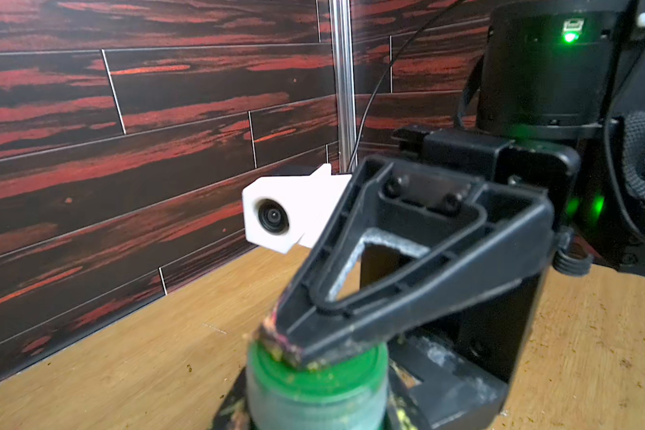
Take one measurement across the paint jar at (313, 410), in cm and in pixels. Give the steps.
Real size ~ 3.1 cm
Edge pixels: (249, 410), (385, 412)
Apparent size = sqrt((385 - 249)**2 + (412 - 410)**2) = 136 px
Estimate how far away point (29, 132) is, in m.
0.401
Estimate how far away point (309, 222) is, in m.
0.157
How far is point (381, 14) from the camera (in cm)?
69.6
